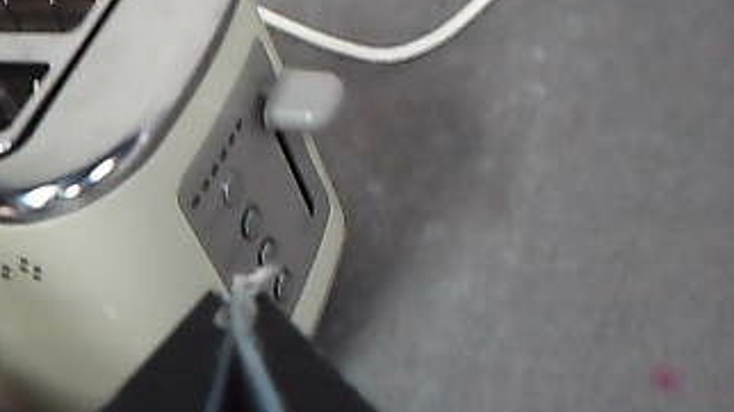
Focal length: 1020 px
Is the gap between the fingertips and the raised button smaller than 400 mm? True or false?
true
